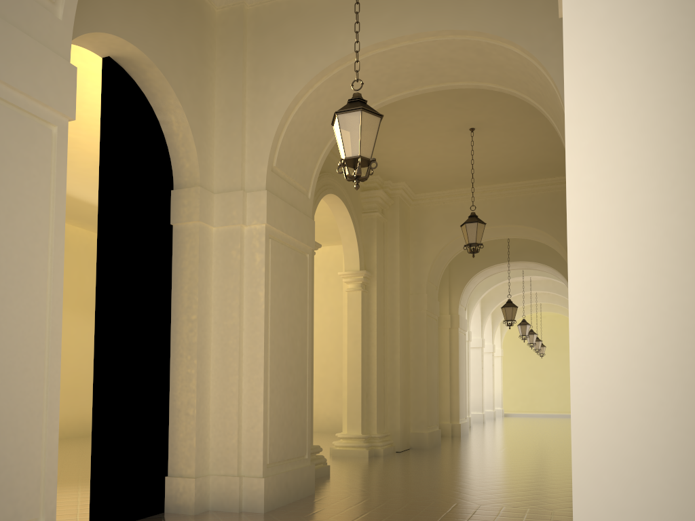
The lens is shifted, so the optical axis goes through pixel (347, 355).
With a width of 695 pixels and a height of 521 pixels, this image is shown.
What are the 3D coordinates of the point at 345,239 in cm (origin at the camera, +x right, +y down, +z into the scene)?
(-4, -267, 1367)

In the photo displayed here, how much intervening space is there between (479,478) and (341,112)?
22.5 feet

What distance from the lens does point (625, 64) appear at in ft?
6.08

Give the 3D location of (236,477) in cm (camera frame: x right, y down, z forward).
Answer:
(-135, 149, 726)

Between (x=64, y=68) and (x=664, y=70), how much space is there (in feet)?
14.2

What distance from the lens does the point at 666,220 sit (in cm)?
179

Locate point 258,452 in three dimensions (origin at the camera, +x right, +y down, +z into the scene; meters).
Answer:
(-1.09, 1.19, 7.32)

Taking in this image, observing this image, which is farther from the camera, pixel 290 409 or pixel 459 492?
pixel 459 492

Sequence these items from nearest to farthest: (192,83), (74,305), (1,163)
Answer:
(1,163) < (192,83) < (74,305)

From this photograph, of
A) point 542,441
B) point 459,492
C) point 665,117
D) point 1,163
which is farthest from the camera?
point 542,441

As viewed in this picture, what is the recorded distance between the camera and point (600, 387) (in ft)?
5.99

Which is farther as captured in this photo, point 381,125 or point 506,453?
point 506,453

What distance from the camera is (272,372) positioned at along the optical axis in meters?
7.57

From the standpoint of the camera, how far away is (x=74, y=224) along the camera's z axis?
1874 cm

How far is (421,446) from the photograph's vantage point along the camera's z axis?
15176 millimetres

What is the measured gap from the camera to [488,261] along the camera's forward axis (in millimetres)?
19340

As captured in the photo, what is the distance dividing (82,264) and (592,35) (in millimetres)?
19735

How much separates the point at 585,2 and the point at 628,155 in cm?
53

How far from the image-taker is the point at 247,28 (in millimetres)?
7732

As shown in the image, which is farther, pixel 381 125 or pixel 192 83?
pixel 381 125

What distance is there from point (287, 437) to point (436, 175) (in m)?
8.68

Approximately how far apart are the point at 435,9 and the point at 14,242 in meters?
5.33

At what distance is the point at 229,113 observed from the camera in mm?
7638
